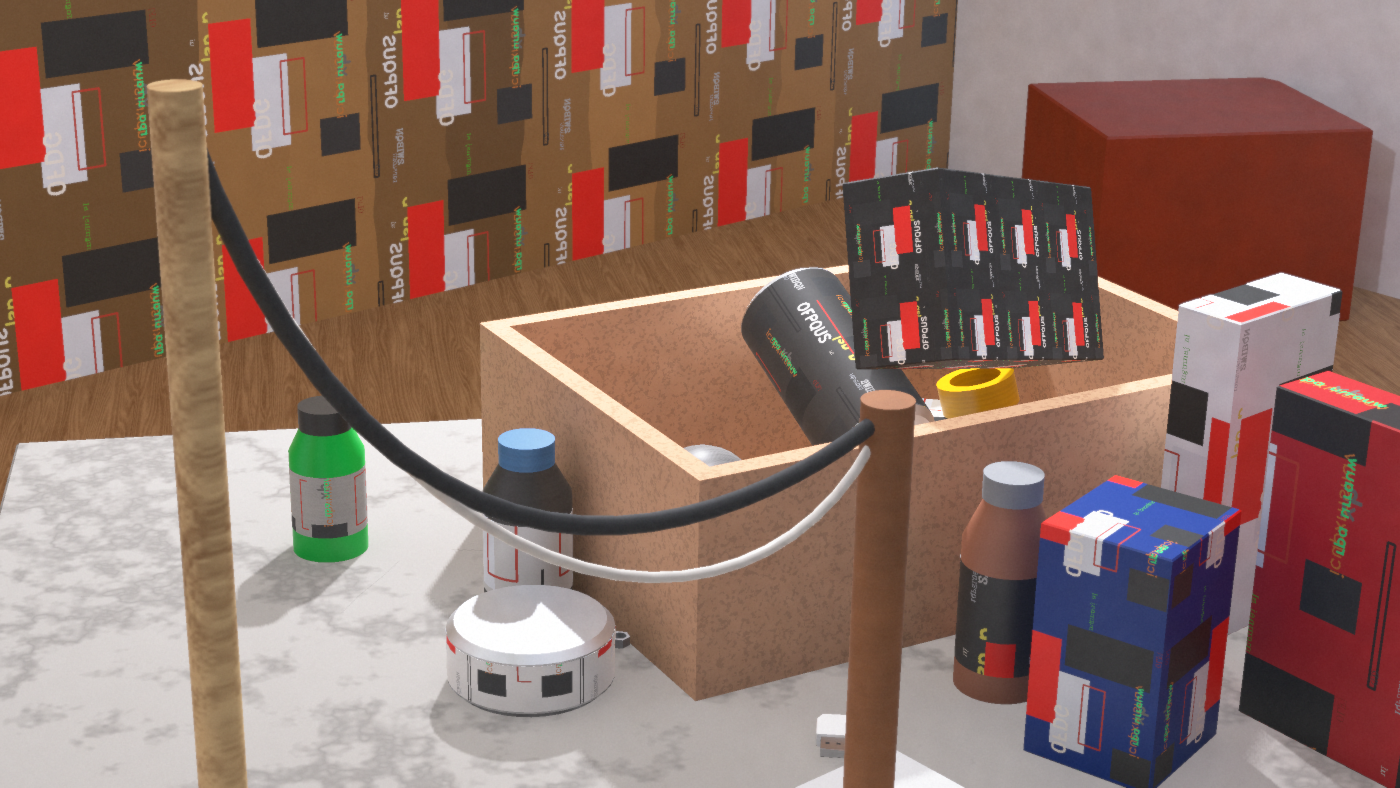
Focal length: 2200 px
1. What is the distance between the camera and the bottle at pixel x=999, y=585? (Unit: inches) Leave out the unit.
42.6
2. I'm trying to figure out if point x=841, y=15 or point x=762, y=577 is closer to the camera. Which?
point x=762, y=577
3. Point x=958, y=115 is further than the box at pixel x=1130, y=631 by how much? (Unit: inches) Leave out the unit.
149.0
